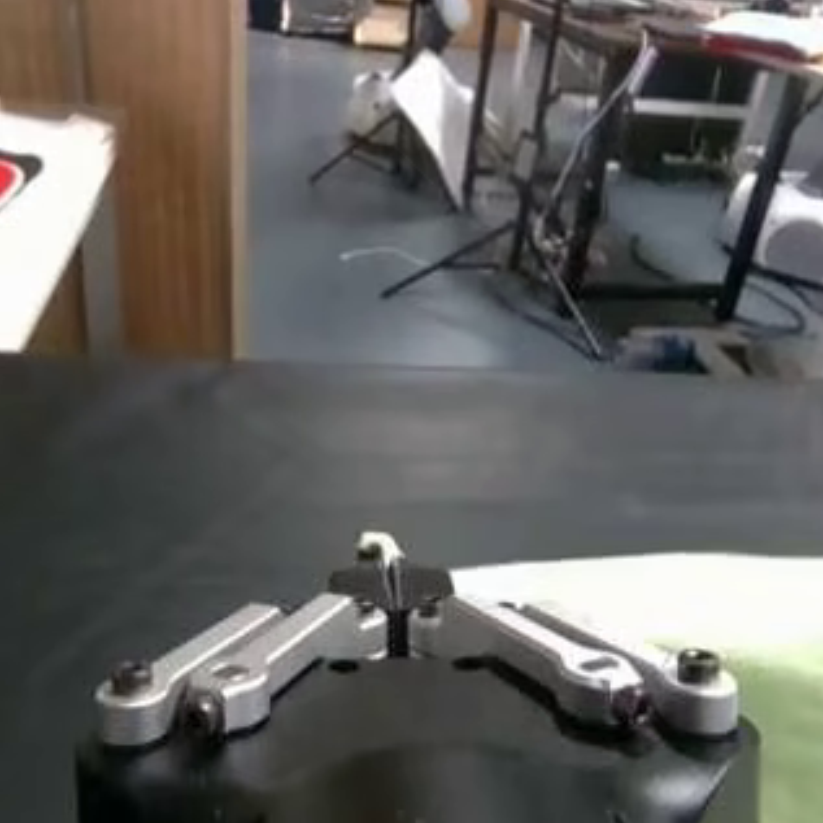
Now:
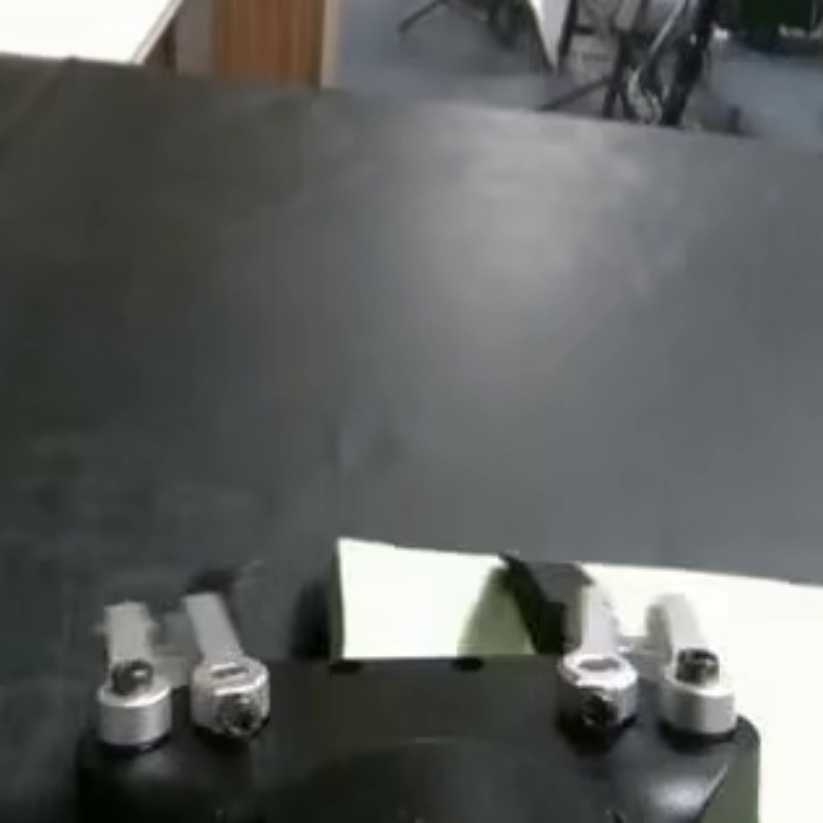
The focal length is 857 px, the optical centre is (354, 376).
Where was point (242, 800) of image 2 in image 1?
on the gripper
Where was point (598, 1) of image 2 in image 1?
[495, 142]
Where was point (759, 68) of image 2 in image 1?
[651, 194]
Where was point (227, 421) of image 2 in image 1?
out of view
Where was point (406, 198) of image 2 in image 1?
[329, 510]
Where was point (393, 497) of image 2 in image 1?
out of view
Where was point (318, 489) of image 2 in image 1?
out of view
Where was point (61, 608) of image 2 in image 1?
out of view
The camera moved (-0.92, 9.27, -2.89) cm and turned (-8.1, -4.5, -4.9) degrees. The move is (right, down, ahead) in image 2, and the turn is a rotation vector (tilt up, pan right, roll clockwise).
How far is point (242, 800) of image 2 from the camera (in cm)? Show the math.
In image 1: it moves with the camera, so can't triangulate
Depth ≈ 14.1 cm
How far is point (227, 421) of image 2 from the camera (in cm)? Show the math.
In image 1: out of view, so can't triangulate
Depth ≈ 28.3 cm
